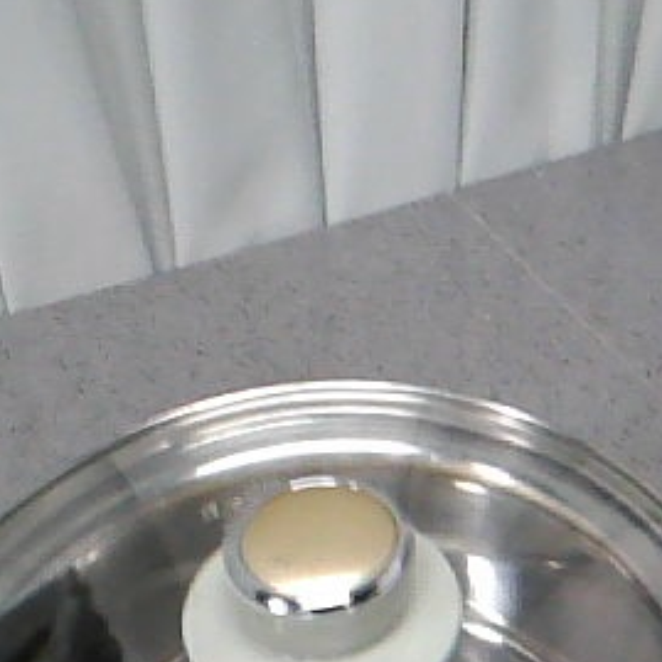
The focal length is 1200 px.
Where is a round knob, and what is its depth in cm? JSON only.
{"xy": [318, 554], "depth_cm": 28.7}
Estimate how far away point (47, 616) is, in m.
0.100
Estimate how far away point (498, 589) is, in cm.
41.0
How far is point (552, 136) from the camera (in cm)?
79.0
